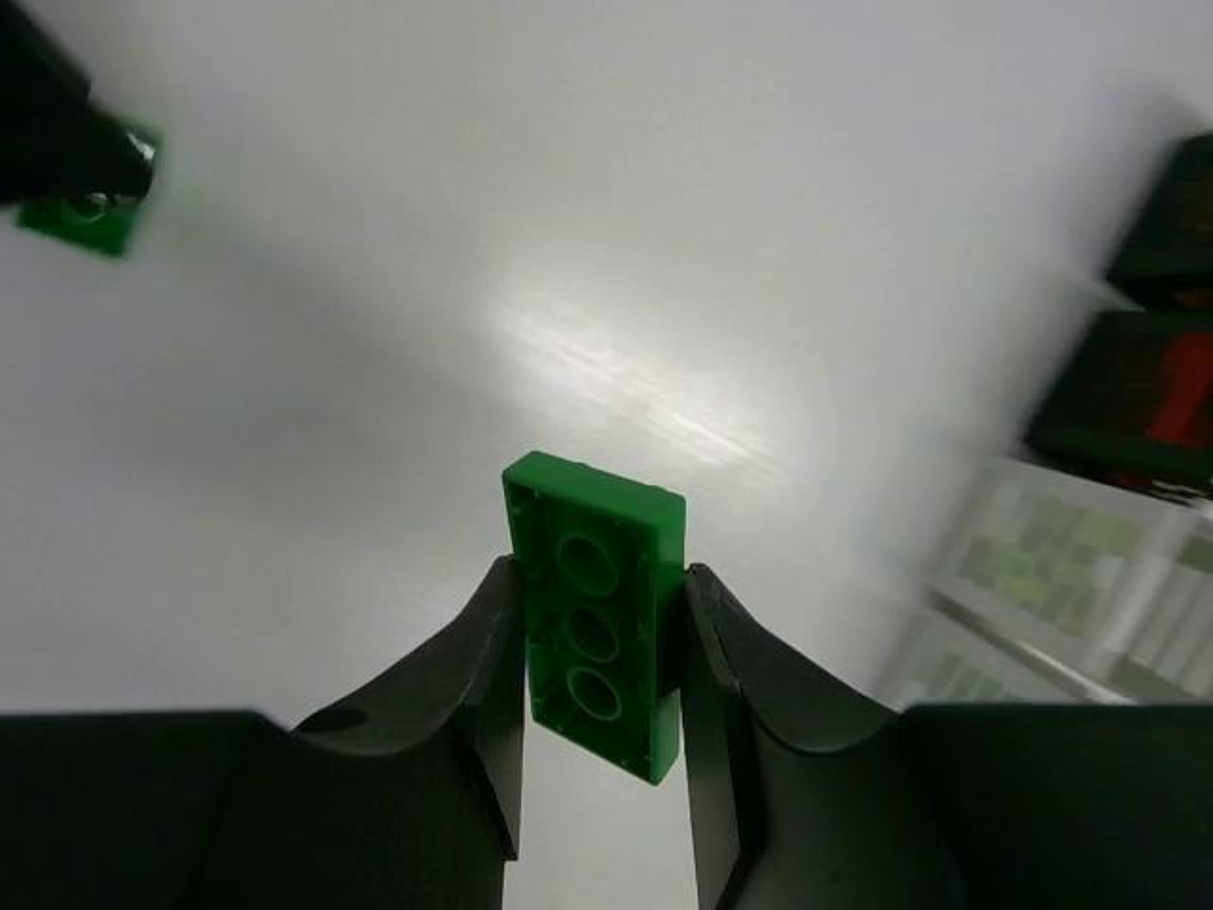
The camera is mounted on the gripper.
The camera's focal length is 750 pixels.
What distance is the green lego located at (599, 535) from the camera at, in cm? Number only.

12

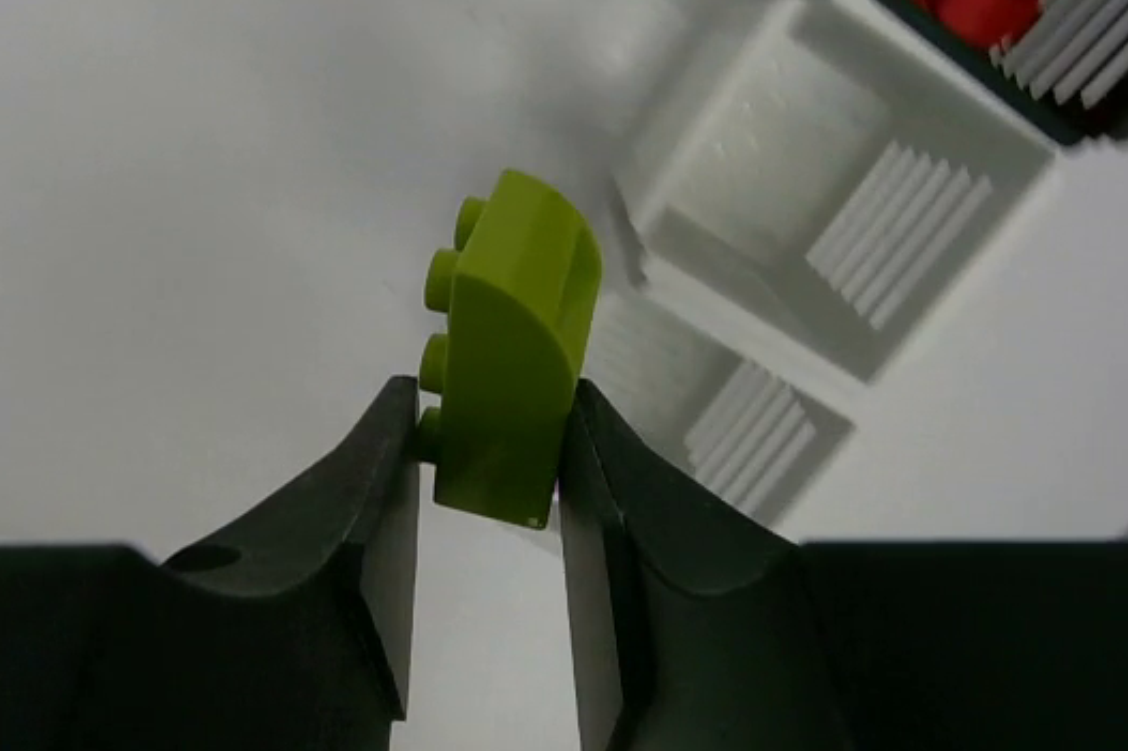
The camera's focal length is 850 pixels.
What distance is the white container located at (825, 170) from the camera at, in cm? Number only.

31

